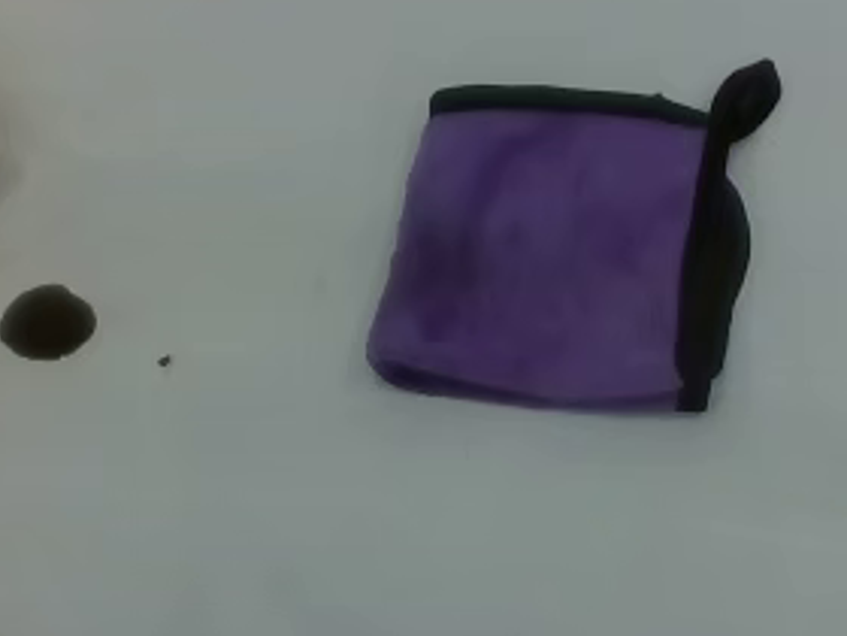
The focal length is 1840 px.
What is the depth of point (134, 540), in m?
0.558
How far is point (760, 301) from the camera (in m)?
0.587
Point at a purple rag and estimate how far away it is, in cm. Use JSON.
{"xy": [573, 240], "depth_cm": 59.5}
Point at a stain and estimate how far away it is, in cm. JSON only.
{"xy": [49, 319], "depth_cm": 60.5}
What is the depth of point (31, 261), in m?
0.619
